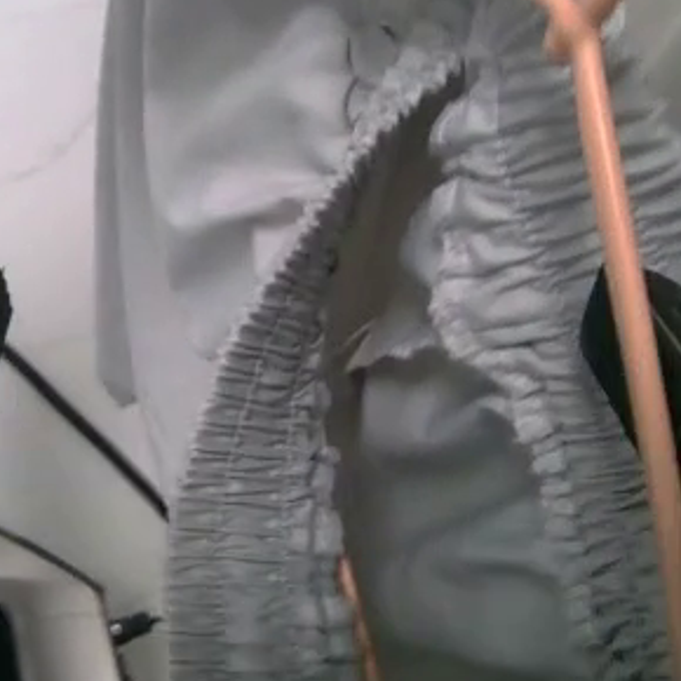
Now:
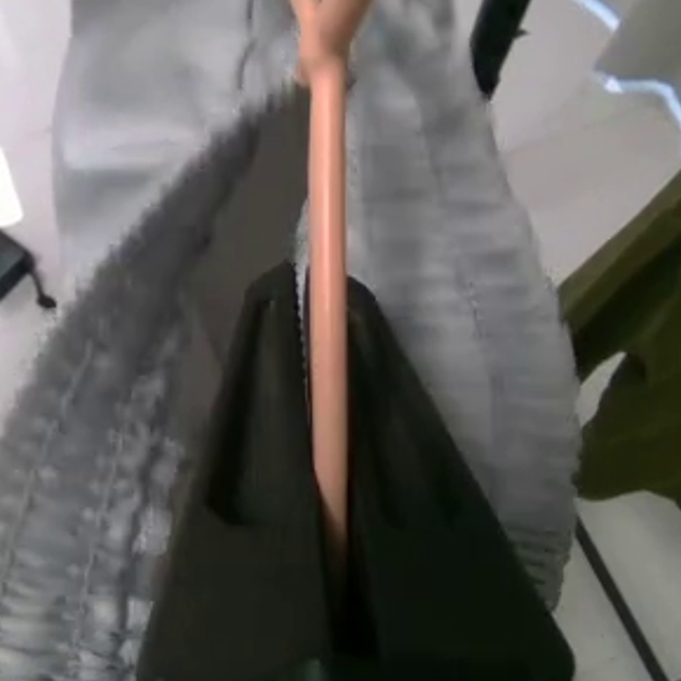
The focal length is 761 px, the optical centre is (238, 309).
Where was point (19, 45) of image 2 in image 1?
out of view
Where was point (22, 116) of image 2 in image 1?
out of view
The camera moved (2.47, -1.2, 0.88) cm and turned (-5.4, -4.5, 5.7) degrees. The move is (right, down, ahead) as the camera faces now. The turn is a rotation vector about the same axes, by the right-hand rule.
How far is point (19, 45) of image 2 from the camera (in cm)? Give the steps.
Match in image 1: out of view, so can't triangulate
Depth by eye ≈ 149.6 cm
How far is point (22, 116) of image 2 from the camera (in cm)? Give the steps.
Match in image 1: out of view, so can't triangulate
Depth by eye ≈ 143.2 cm
